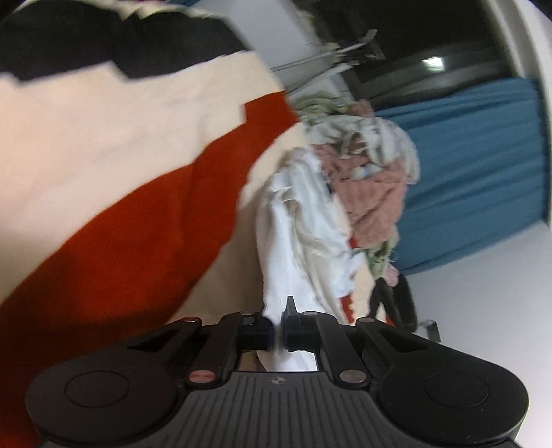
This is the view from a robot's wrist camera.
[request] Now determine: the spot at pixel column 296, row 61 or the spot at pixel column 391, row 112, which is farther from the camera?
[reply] the spot at pixel column 391, row 112
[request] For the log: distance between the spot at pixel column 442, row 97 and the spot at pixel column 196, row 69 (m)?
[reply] approximately 1.74m
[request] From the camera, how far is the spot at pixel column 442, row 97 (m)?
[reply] approximately 1.26m
